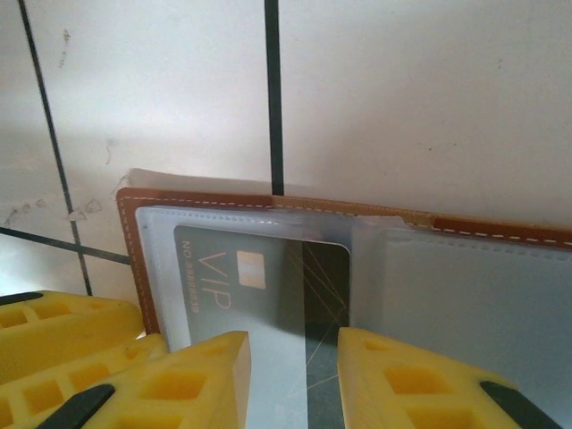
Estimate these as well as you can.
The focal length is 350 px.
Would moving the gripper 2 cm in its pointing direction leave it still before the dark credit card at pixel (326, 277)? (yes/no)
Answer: No
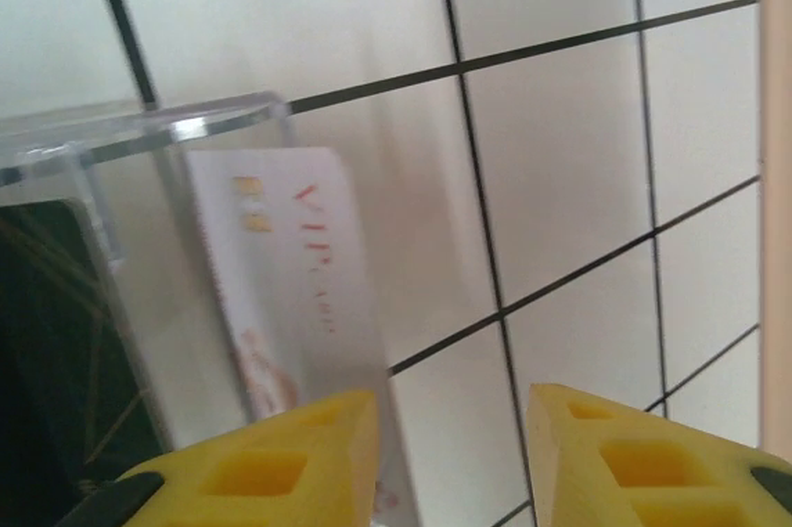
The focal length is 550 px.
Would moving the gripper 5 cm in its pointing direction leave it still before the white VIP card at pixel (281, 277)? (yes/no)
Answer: No
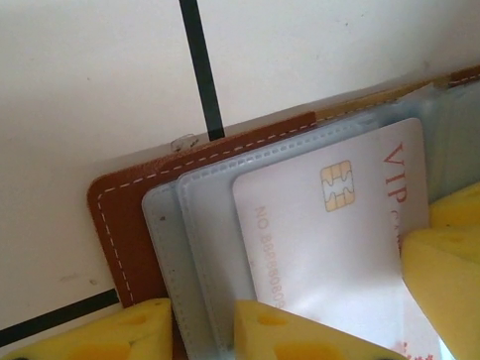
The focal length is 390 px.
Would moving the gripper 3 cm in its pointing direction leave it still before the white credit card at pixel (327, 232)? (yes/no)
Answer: No
